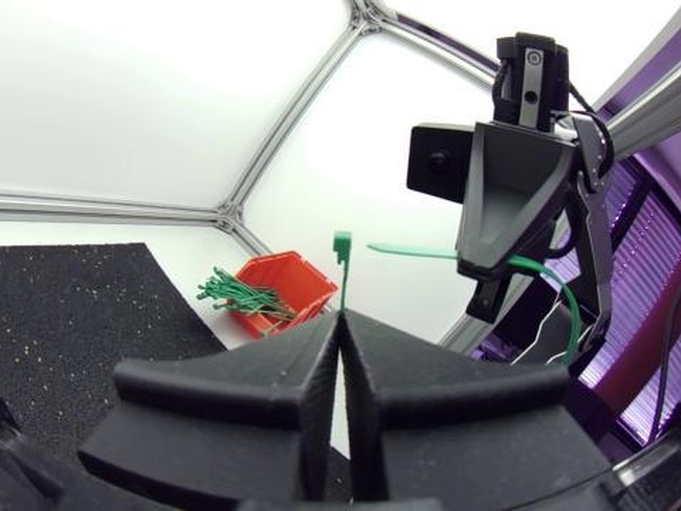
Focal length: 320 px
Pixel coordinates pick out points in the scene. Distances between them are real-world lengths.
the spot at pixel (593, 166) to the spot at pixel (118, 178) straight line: 76.5 cm
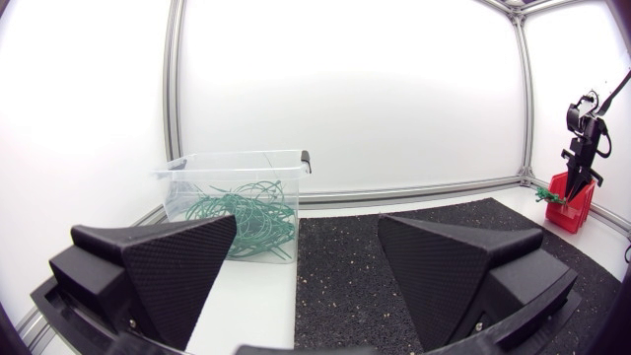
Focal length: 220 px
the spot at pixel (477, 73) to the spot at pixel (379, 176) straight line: 53.2 cm
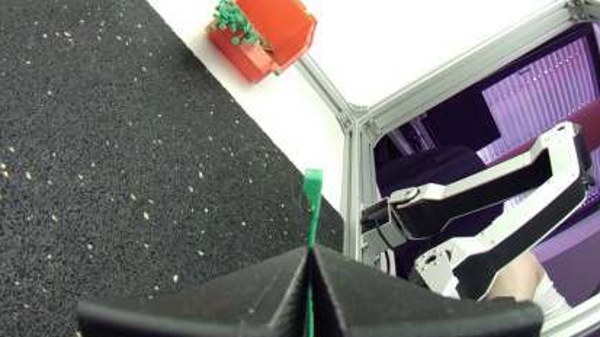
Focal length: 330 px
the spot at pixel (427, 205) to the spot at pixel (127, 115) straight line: 41.3 cm
